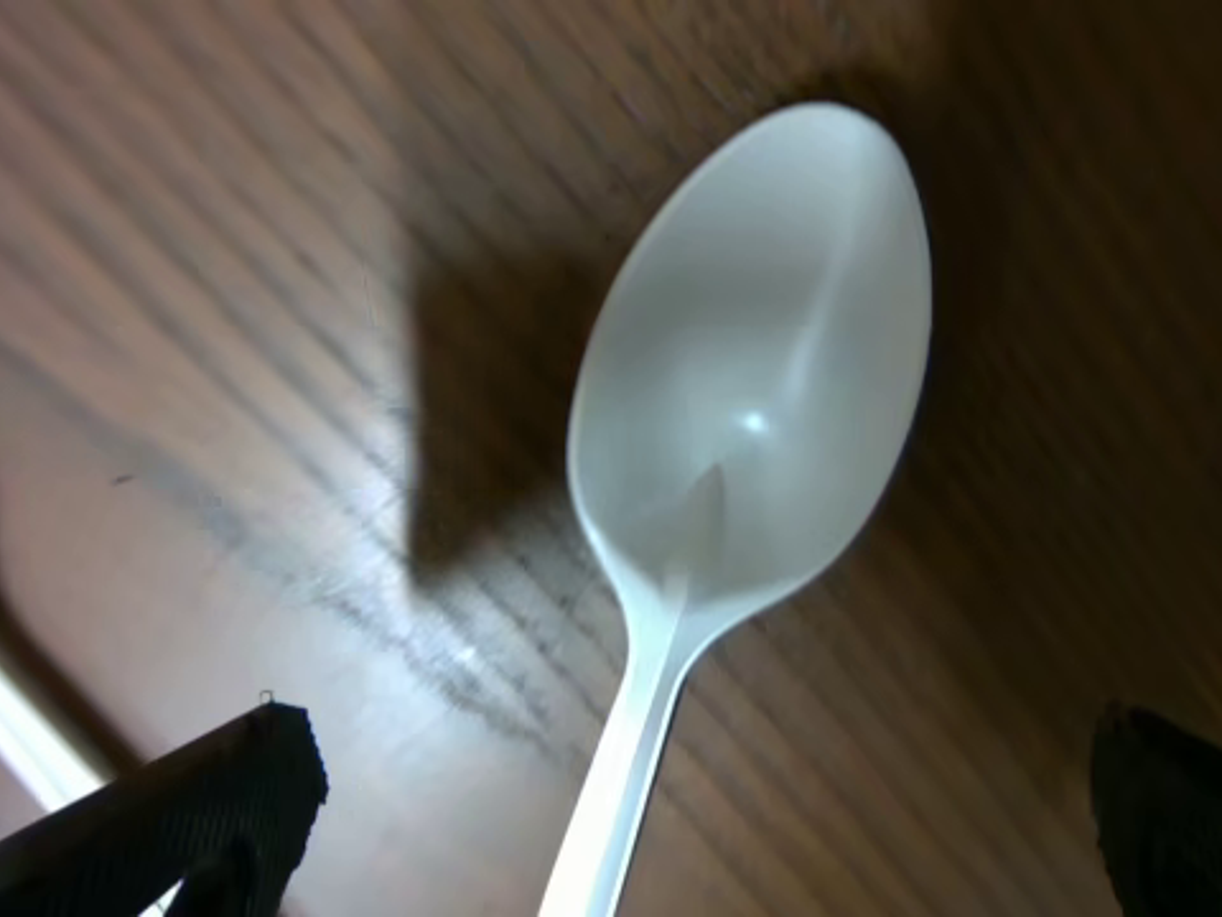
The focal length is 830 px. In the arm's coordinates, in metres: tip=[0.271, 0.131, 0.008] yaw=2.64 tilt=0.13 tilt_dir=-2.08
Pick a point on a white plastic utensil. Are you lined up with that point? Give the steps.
White plastic utensil: at (752, 370)
Going straight down, the gripper lands at: (686, 663)
Gap right in the picture ≈ 0.008 m
Gap up in the picture ≈ 0.042 m
Picture right, in the arm's axes = (cos(yaw), sin(yaw)) = (cos(2.64), sin(2.64)) = (-0.877, 0.481)
Picture up, in the arm's axes = (-sin(yaw), cos(yaw)) = (-0.481, -0.877)
Move = gap right × picture right + gap up × picture up = 0.008 × (-0.877, 0.481) + 0.042 × (-0.481, -0.877) = (-0.027, -0.033) m
Target = tip + move = (0.271, 0.131) + (-0.027, -0.033) = (0.244, 0.098) m
Distance to move = √((-0.027)² + (-0.033)²) = 0.043 m
Lined up (within 0.02 m)? 0.043 ≥ 0.02, so no
